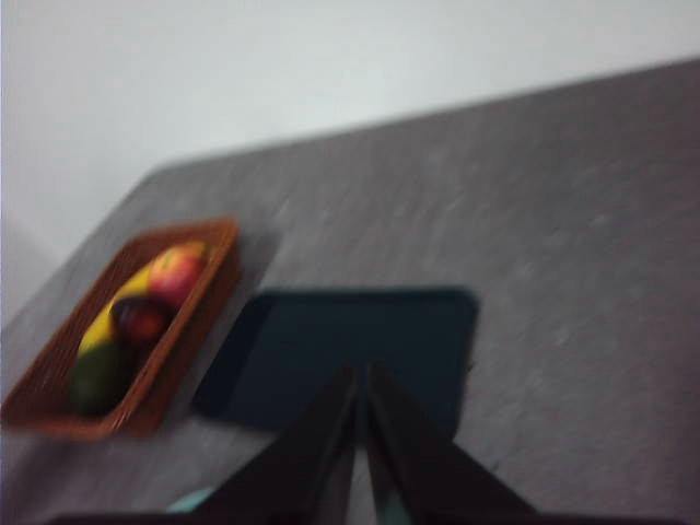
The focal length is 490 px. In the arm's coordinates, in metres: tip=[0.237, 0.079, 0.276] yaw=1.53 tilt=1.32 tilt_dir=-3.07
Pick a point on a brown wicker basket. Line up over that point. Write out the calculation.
Brown wicker basket: pixel (165, 383)
Spot straight below the gripper: below the picture
Gap right in the picture ~ -0.304 m
Gap up in the picture ~ 0.245 m
Picture right, in the arm's axes = (cos(yaw), sin(yaw)) = (cos(1.53), sin(1.53)) = (0.041, 0.999)
Picture up, in the arm's axes = (-sin(yaw), cos(yaw)) = (-0.999, 0.041)
Move = gap right * picture right + gap up * picture up = -0.304 * (0.041, 0.999) + 0.245 * (-0.999, 0.041) = (-0.257, -0.294) m
Target = tip + move = (0.237, 0.079) + (-0.257, -0.294) = (-0.020, -0.215) m
Length of the move = sqrt((-0.257)**2 + (-0.294)**2) = 0.390 m
Lined up before the move (within 0.02 m)? 0.390 >= 0.02, so no
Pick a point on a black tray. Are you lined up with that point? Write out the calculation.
Black tray: pixel (329, 340)
Spot straight below the gripper: below the picture
Gap right in the picture ~ -0.136 m
Gap up in the picture ~ 0.264 m
Picture right, in the arm's axes = (cos(yaw), sin(yaw)) = (cos(1.53), sin(1.53)) = (0.041, 0.999)
Picture up, in the arm's axes = (-sin(yaw), cos(yaw)) = (-0.999, 0.041)
Move = gap right * picture right + gap up * picture up = -0.136 * (0.041, 0.999) + 0.264 * (-0.999, 0.041) = (-0.269, -0.125) m
Target = tip + move = (0.237, 0.079) + (-0.269, -0.125) = (-0.032, -0.046) m
Length of the move = sqrt((-0.269)**2 + (-0.125)**2) = 0.297 m
Lined up (within 0.02 m)? 0.297 >= 0.02, so no
